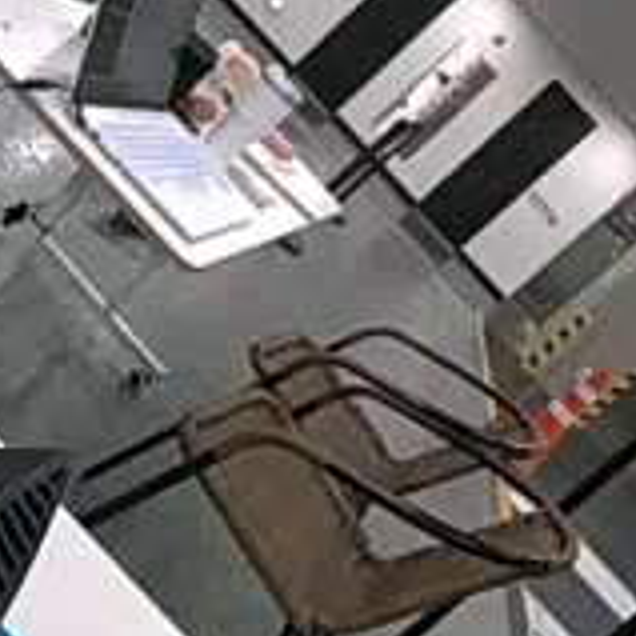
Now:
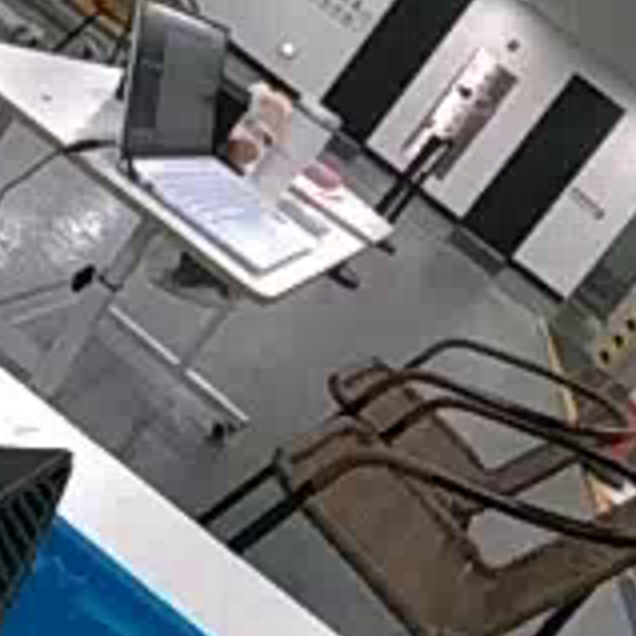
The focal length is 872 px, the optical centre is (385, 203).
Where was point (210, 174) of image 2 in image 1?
[161, 129]
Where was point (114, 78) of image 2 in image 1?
[82, 13]
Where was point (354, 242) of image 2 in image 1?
[297, 217]
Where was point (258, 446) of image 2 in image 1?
[170, 402]
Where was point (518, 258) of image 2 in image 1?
[466, 250]
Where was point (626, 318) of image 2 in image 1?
[560, 326]
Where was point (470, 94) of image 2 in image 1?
[448, 81]
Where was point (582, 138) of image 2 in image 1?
[550, 143]
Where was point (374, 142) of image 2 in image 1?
[345, 111]
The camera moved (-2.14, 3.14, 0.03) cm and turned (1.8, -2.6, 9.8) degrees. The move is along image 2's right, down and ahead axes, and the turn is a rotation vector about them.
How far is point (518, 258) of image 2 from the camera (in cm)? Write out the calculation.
In image 1: (466, 250)
Lens distortion: small
Corrected for the turn = (466, 250) rotated by (-1.8, 2.6, -9.8) degrees = (515, 260)
Parallax in x = 515 - 518 = -3 px, too small to triangulate
Depth: about 893.4 cm
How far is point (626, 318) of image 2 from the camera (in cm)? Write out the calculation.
In image 1: (560, 326)
Lens distortion: small
Corrected for the turn = (560, 326) rotated by (-1.8, 2.6, -9.8) degrees = (623, 320)
Parallax in x = 623 - 626 = -3 px, too small to triangulate
Depth: about 803.2 cm
